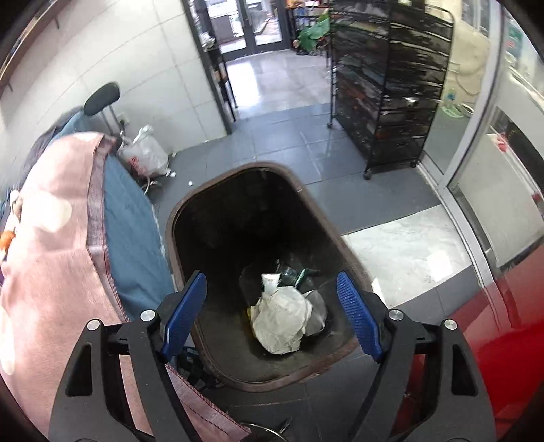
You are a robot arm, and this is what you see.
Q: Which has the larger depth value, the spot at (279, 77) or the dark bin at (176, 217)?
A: spot at (279, 77)
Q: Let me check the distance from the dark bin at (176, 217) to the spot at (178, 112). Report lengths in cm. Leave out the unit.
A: 111.4
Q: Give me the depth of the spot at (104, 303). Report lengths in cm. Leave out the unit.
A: 11.0
